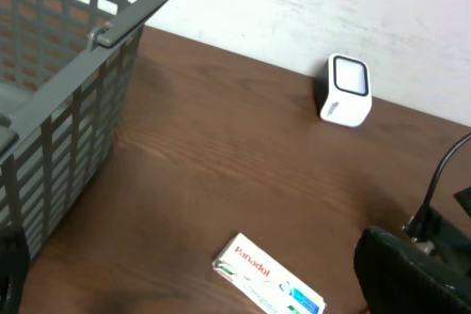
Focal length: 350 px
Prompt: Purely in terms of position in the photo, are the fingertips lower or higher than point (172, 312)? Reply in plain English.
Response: The fingertips are higher in the photo.

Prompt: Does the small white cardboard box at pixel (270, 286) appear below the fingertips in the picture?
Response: Yes.

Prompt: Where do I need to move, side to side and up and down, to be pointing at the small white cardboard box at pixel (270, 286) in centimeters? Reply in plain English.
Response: That's 9.3 cm right and 27.1 cm down.

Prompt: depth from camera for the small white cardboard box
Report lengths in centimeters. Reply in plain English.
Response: 39.4 cm from the camera.

